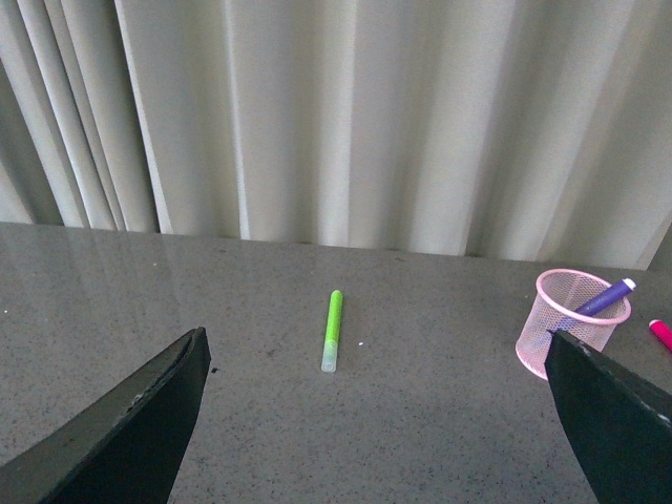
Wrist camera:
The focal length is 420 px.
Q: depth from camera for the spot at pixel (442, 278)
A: Close to 62.4 centimeters.
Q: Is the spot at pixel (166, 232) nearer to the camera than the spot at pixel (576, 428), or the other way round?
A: The spot at pixel (576, 428) is the nearer one.
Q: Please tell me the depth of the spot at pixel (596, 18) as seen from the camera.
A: 49.0 centimeters or so.
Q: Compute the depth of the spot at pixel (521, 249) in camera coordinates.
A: That's 67.3 centimeters.
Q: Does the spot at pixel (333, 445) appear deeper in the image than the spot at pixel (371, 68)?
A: no
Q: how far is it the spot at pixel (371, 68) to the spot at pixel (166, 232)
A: Roughly 42.3 centimeters in a straight line.
